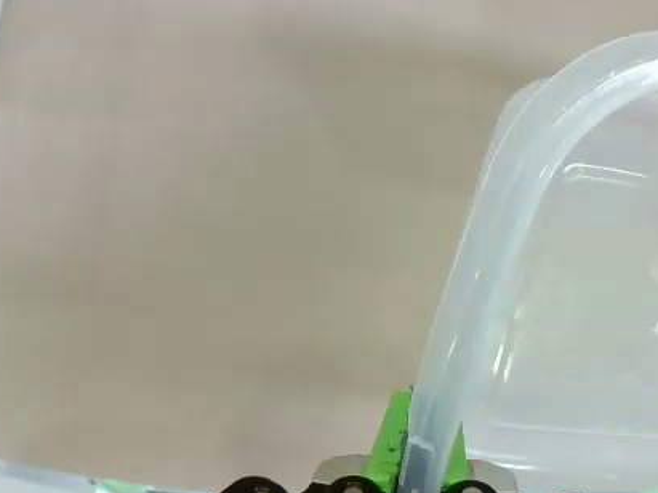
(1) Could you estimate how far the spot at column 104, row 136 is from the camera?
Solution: 12.4 in
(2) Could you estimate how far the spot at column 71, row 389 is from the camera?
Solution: 14.1 in
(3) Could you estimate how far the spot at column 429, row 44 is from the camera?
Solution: 13.2 in
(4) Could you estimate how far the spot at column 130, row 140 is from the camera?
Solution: 12.5 in
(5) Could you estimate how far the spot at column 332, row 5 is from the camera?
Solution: 12.5 in
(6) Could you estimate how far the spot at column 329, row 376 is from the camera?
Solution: 15.3 in
